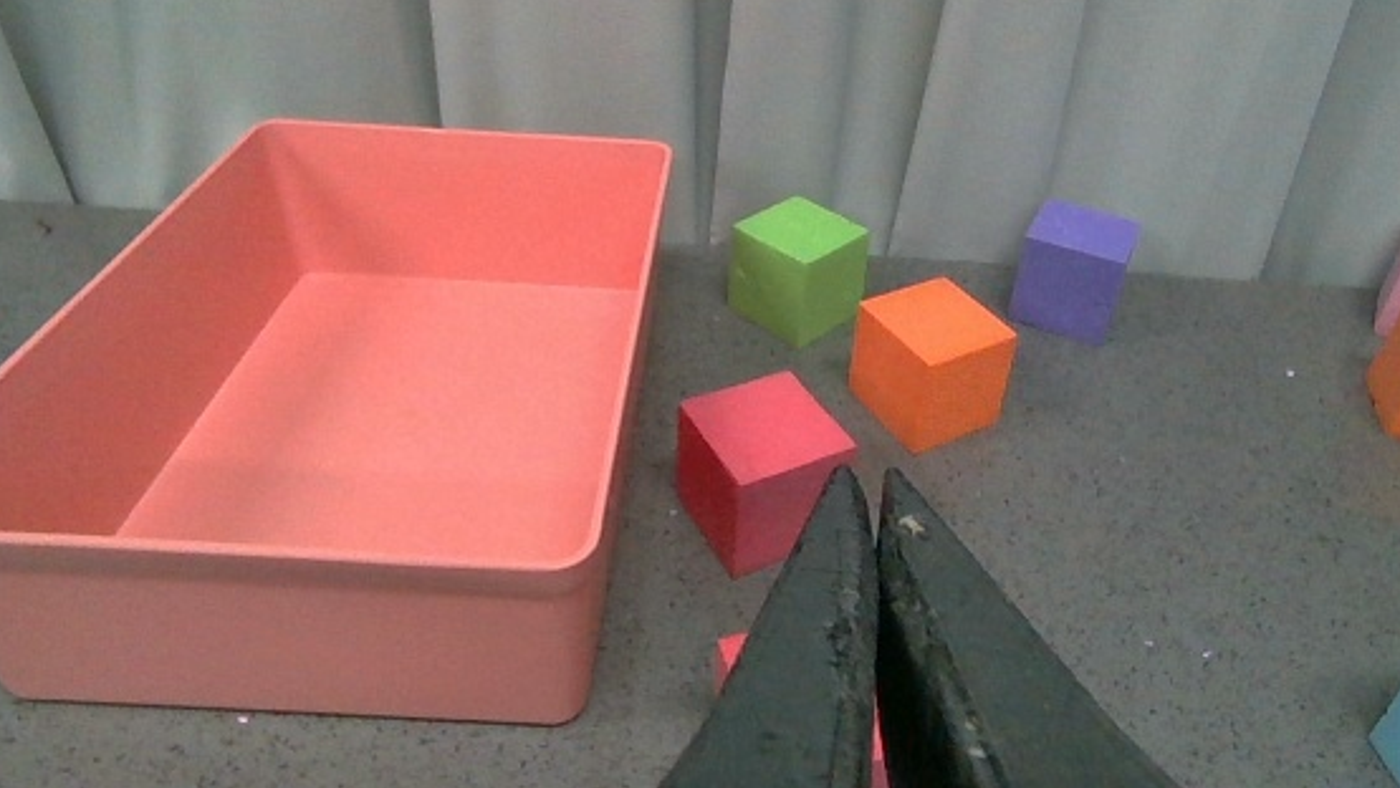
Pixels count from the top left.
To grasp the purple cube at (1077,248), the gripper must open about 6.1 centimeters.
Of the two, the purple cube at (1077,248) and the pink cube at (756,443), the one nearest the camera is the pink cube.
